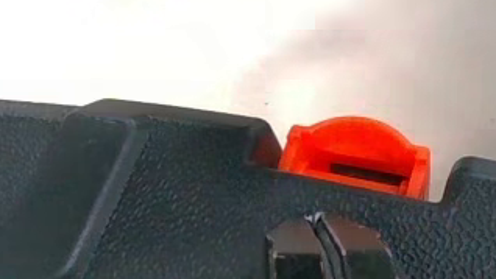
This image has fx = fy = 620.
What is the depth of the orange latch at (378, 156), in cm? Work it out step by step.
Actual size ≈ 3.0 cm
Edge pixels: (288, 137), (429, 167)
Apparent size = sqrt((429 - 288)^2 + (167 - 137)^2) = 144 px
Depth = focal length * actual size / apparent size = 620 * 3.0 / 144 = 12.9 cm
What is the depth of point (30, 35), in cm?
21.5
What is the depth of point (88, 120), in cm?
12.3
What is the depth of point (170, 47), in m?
0.202
